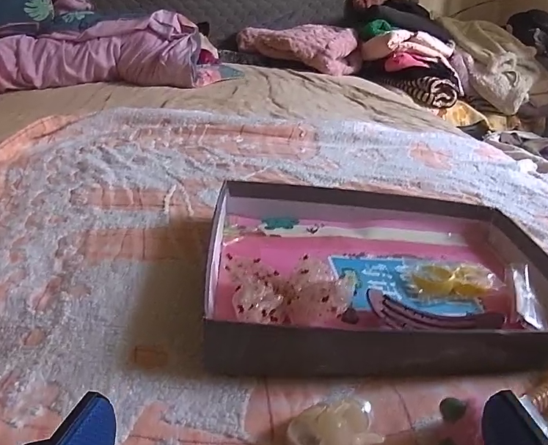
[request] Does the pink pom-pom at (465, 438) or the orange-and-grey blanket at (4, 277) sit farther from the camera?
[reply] The orange-and-grey blanket
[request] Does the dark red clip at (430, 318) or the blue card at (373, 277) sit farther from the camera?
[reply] The blue card
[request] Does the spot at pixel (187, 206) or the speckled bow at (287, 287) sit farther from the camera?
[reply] The spot at pixel (187, 206)
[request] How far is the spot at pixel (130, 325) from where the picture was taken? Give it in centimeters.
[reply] Roughly 28.4 centimeters
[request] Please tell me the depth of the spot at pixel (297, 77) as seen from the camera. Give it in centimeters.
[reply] Roughly 154.9 centimeters
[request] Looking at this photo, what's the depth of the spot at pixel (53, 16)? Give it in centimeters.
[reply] Roughly 119.5 centimeters
